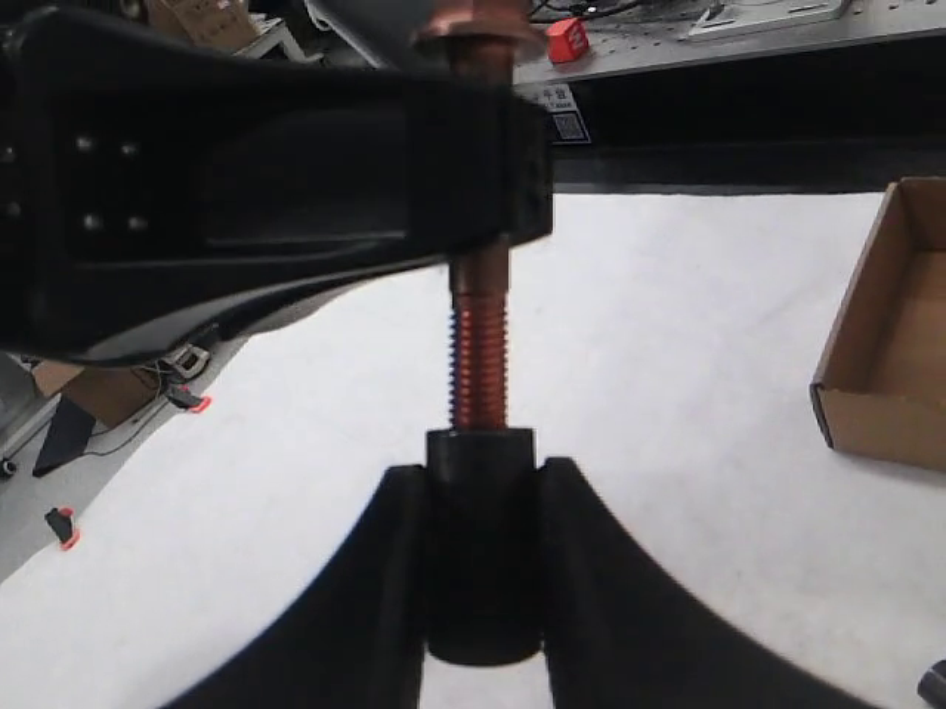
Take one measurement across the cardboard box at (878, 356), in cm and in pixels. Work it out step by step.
Actual span ≈ 12.9 cm
Edge pixels: (878, 214), (878, 458)
Span in pixels = 458 - 214 = 244 px
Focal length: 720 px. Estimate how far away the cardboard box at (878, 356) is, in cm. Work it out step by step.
Distance = focal length · actual span / span in pixels = 720 · 12.9 / 244 = 38.1 cm
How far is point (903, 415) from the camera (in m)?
0.318
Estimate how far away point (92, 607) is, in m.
0.533
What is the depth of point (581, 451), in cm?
43.6
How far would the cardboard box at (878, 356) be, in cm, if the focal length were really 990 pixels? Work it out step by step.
Distance = focal length · actual span / span in pixels = 990 · 12.9 / 244 = 52.3 cm
